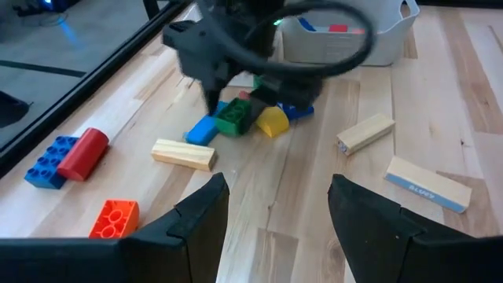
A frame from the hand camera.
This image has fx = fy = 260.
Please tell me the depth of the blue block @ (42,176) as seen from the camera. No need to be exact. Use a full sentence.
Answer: The distance between the camera and the blue block @ (42,176) comes out to 11 inches.
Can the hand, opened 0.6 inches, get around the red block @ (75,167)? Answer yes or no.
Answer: No.
